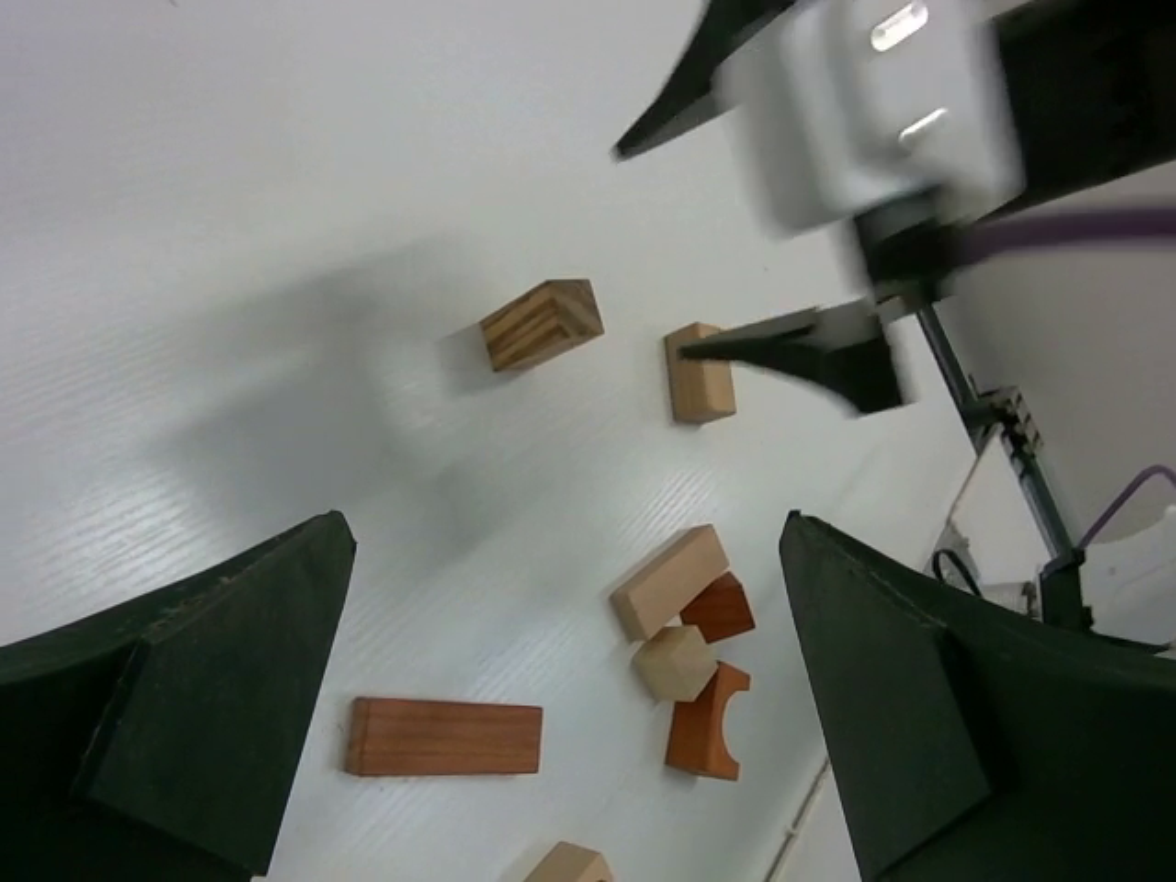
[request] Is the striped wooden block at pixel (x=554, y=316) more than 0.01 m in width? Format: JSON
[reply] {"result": true}
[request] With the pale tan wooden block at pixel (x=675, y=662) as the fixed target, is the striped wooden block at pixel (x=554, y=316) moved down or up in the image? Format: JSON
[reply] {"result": "down"}
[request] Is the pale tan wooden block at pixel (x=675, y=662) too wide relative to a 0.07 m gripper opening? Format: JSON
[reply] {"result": false}
